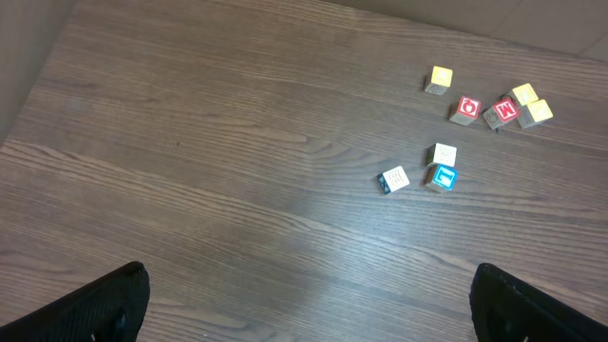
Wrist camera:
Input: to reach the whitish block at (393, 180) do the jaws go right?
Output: Yes
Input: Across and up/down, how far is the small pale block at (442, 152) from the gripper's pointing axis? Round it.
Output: Right by 20 centimetres; down by 10 centimetres
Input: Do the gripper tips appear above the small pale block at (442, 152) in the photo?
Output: No
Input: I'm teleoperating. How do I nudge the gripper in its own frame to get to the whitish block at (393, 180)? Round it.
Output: Right by 13 centimetres; down by 13 centimetres; forward by 32 centimetres
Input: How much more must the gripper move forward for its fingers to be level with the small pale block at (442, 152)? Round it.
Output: 35 centimetres
